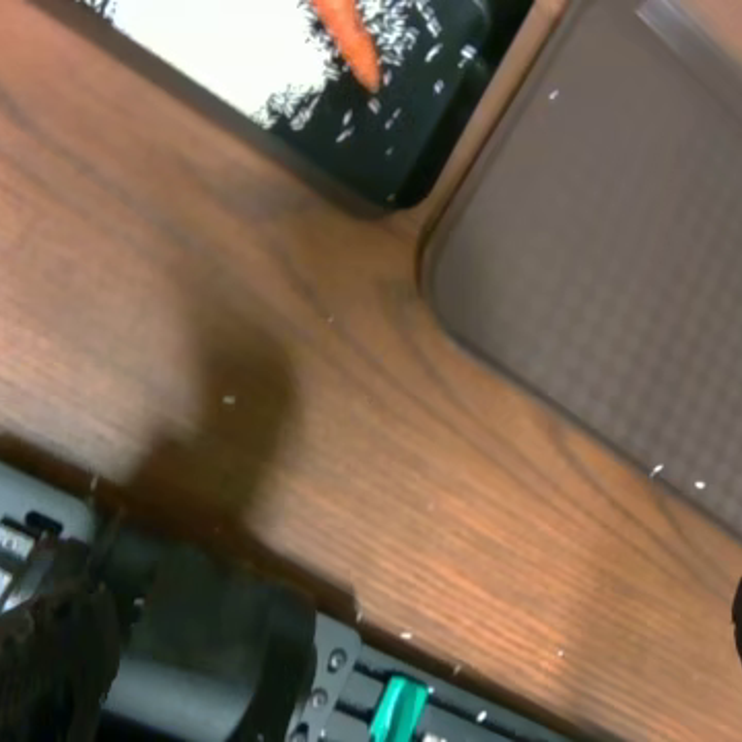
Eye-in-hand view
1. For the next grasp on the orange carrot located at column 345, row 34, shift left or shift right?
Going by the photo, left.
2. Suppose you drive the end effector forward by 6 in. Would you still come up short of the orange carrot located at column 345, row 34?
yes
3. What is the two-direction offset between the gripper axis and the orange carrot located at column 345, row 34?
Move 1.7 in left and 3.1 in up.
